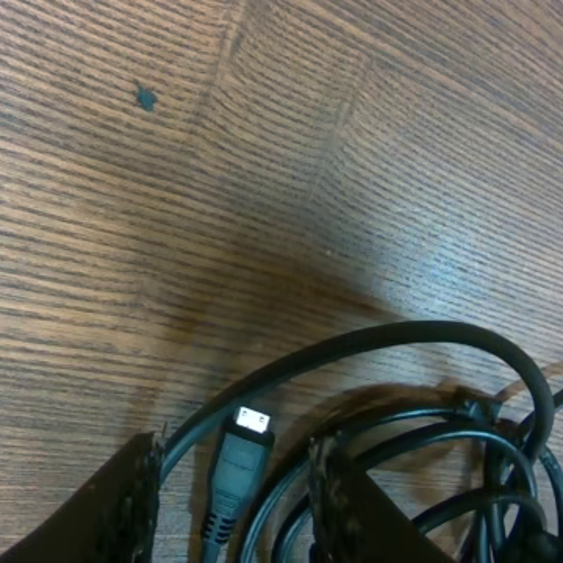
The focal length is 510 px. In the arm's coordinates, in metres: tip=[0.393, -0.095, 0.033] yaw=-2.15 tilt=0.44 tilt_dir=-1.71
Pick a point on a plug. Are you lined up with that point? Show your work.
Plug: at (246, 444)
Spot straight below the gripper: (171, 366)
Gap right in the image ≈ 0.018 m
Gap up in the image ≈ -0.023 m
Image right, in the arm's axes = (cos(yaw), sin(yaw)) = (cos(-2.15), sin(-2.15)) = (-0.547, -0.837)
Image up, in the arm's axes = (-sin(yaw), cos(yaw)) = (0.837, -0.547)
Move = gap right * image right + gap up * image up = 0.018 * (-0.547, -0.837) + (-0.023) * (0.837, -0.547) = (-0.029, -0.002) m
Goal = tip + move = (0.393, -0.095) + (-0.029, -0.002) = (0.364, -0.097) m
Length of the move = sqrt((-0.029)^2 + (-0.002)^2) = 0.029 m
Lined up (within 0.02 m)? 0.029 >= 0.02, so no
